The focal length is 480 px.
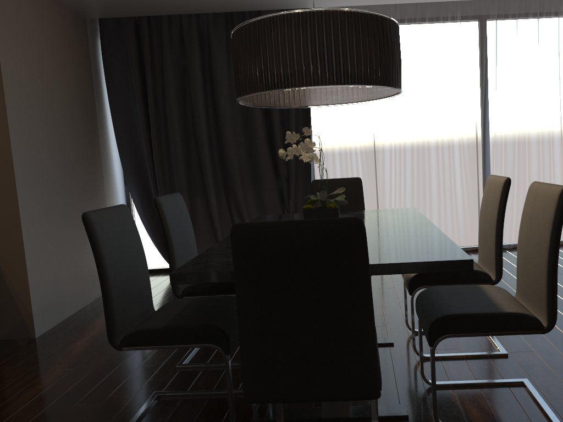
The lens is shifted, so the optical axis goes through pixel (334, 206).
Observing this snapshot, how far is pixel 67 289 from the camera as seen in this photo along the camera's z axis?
379 cm

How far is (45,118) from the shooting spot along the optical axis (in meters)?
3.63

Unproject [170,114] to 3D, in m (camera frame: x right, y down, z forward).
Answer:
(-1.59, -0.89, 4.69)

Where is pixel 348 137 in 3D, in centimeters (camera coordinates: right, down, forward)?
(14, -72, 509)

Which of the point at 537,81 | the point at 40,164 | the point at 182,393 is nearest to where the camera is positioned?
the point at 182,393

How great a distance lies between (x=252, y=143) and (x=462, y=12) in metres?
2.55

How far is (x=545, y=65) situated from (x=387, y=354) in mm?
3839

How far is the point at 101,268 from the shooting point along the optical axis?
6.37 feet

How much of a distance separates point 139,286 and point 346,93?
1.30 meters

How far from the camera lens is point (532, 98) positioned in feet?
16.8

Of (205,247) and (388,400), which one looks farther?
(205,247)

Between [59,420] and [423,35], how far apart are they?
4.51m

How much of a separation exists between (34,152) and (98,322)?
1.32 metres

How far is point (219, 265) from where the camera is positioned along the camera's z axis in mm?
1753

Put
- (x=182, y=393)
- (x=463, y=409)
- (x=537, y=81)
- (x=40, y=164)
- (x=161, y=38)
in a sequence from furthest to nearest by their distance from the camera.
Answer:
(x=537, y=81) > (x=161, y=38) > (x=40, y=164) > (x=182, y=393) > (x=463, y=409)

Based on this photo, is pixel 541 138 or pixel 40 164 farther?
pixel 541 138

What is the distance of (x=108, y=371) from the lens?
272 cm

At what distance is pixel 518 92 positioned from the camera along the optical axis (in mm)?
5144

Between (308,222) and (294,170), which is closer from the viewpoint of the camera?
(308,222)

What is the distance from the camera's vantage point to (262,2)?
424 centimetres

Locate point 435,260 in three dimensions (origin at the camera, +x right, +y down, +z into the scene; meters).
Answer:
(0.34, 0.18, 1.64)

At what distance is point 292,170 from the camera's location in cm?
487

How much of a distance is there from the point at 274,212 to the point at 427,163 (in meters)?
1.70
